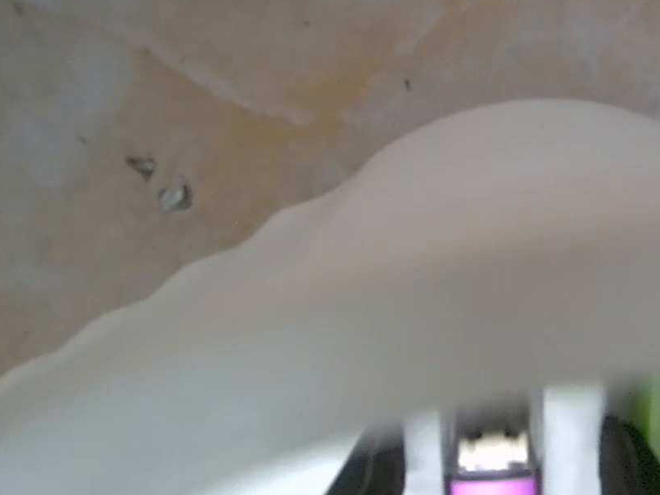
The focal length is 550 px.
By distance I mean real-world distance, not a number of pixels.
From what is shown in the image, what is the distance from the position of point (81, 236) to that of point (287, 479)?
0.171 feet

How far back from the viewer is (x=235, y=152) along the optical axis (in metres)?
0.089

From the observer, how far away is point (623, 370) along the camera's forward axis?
0.084m

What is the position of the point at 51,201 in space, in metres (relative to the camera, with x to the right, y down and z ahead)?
(-0.041, -0.008, 0.098)

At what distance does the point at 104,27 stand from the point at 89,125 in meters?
0.014

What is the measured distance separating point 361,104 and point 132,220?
0.132 ft

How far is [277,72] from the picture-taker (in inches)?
3.25

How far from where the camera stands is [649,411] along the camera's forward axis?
0.082 metres

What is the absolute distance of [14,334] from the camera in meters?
0.110

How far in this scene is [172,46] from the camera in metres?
0.084

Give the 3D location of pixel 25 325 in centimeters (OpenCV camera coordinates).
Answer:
(-4.7, 1.0, 10.9)

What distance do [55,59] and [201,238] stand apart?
0.031 meters

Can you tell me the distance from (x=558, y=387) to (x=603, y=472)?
14 millimetres

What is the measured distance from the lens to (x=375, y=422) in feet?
0.321

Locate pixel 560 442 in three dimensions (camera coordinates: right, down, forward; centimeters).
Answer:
(4.1, 3.2, 9.7)

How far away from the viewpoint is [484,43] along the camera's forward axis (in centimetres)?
7.4

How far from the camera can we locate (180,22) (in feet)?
0.271

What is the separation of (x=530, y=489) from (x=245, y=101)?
7.6cm
